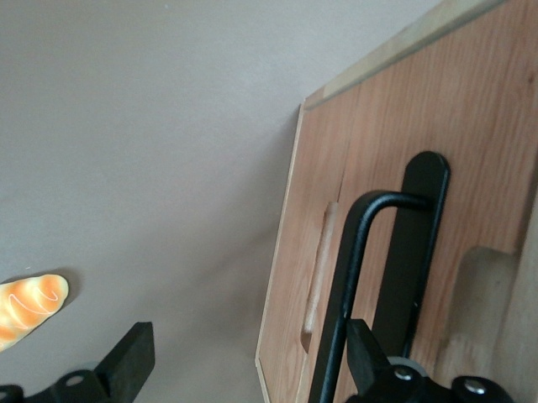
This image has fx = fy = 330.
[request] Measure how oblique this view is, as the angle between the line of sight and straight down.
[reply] 13 degrees
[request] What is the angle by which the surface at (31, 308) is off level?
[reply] 12 degrees
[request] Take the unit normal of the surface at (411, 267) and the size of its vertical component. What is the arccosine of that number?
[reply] 89 degrees
